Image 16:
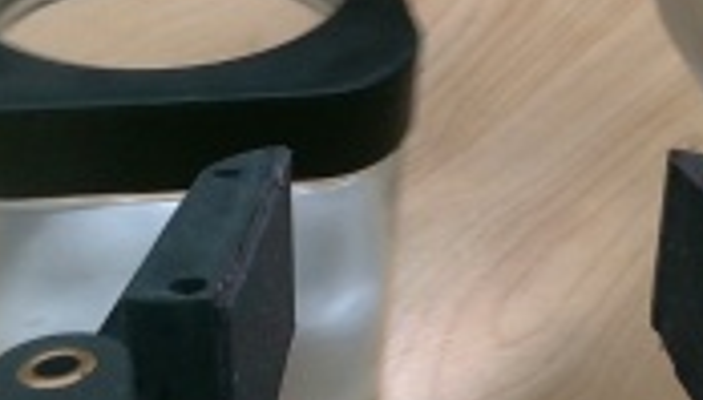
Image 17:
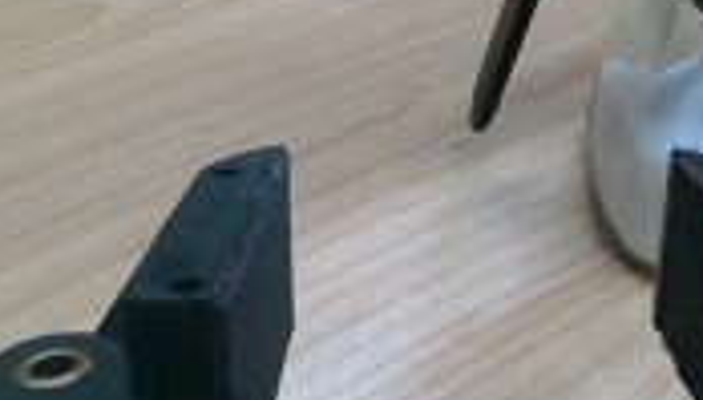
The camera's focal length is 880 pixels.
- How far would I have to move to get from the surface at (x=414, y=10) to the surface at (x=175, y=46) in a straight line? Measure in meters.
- 0.08 m
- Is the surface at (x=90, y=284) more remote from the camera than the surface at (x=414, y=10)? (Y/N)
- N
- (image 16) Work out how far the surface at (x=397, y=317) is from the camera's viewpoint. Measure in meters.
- 0.19 m
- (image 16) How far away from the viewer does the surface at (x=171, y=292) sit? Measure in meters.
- 0.07 m
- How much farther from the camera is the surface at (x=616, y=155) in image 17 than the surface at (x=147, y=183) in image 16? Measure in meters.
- 0.08 m
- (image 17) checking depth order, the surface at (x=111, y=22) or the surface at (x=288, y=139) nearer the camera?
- the surface at (x=288, y=139)
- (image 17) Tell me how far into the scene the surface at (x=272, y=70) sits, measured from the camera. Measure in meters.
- 0.25 m
